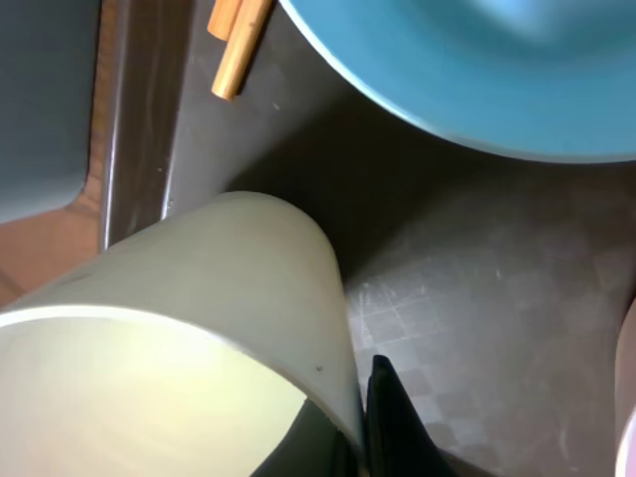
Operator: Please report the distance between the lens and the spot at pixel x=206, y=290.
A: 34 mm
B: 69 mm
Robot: B
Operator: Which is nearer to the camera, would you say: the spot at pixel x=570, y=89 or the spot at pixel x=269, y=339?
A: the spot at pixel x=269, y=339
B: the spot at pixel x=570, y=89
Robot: A
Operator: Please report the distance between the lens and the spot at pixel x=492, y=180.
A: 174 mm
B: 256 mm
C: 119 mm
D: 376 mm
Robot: C
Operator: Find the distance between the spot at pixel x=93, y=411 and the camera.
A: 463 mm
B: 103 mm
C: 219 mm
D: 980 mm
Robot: B
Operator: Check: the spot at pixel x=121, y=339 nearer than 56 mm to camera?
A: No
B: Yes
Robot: A
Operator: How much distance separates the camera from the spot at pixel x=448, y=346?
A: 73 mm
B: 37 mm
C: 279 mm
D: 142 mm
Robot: D
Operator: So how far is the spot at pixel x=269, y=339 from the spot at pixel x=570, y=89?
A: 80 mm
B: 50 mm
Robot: A
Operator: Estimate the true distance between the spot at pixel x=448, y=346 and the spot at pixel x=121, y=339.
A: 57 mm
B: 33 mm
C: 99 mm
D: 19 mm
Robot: C
